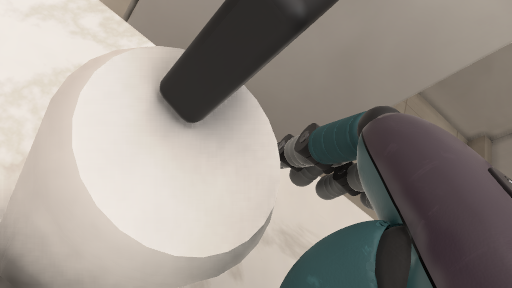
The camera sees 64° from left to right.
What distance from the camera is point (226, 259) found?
0.106 meters

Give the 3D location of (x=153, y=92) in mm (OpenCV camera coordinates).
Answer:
(-27, -14, 109)

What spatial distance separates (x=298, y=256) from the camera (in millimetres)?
344

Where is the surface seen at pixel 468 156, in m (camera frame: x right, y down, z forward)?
(0.056, 0.003, 0.107)

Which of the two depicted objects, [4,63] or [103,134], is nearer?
[103,134]

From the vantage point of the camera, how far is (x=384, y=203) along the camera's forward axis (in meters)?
0.105

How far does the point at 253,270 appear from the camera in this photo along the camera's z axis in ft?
1.032

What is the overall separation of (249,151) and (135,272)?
4.5 centimetres

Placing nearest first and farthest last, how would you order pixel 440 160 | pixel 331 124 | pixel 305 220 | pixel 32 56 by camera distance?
pixel 440 160 < pixel 331 124 < pixel 32 56 < pixel 305 220

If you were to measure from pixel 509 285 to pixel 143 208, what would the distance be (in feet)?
0.245

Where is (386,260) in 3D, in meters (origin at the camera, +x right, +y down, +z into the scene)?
(0.029, 0.026, 0.092)

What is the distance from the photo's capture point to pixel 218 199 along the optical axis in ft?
0.353

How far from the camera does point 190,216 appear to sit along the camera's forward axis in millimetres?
101

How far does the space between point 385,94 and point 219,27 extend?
673mm

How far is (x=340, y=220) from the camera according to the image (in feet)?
1.272

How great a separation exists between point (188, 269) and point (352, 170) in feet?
0.421

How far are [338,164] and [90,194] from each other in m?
0.144

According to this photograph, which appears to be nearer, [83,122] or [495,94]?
[83,122]

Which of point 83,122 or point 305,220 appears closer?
point 83,122

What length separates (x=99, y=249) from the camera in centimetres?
9.3

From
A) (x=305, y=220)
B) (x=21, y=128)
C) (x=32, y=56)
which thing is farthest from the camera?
(x=305, y=220)

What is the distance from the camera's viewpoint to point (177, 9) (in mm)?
734
